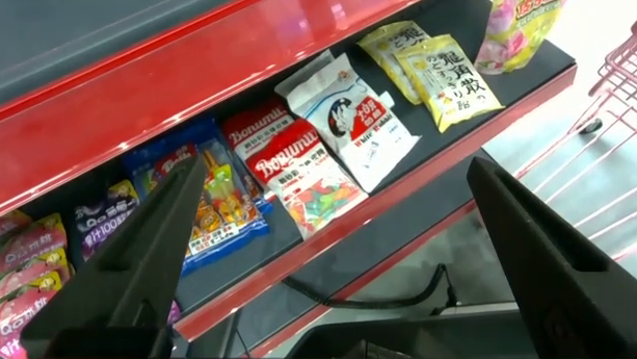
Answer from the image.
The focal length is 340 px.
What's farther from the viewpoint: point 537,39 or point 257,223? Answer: point 537,39
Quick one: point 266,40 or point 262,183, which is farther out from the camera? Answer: point 262,183
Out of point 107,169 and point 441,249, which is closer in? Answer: point 107,169
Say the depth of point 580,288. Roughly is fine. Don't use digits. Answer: seven centimetres
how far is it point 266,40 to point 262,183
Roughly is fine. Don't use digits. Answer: forty centimetres
